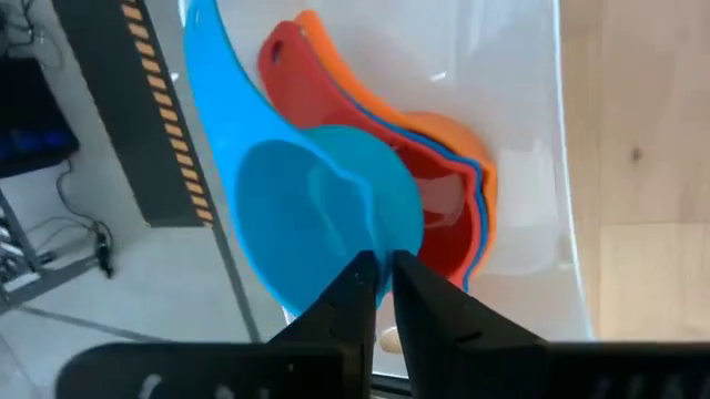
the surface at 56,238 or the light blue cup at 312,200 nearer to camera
It's the light blue cup at 312,200.

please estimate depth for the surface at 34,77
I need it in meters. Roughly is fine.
The surface at 34,77 sits about 1.65 m away.

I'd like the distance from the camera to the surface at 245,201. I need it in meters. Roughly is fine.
The depth is 0.13 m.

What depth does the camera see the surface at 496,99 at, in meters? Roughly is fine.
0.18 m from the camera.

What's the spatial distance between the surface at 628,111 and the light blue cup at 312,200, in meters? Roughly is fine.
Around 0.14 m, point to point.

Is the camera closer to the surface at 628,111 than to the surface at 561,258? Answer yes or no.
Yes

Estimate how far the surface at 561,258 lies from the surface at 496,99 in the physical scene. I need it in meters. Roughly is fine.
It's about 0.09 m.

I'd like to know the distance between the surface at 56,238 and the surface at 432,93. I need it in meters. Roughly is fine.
Close to 2.79 m.

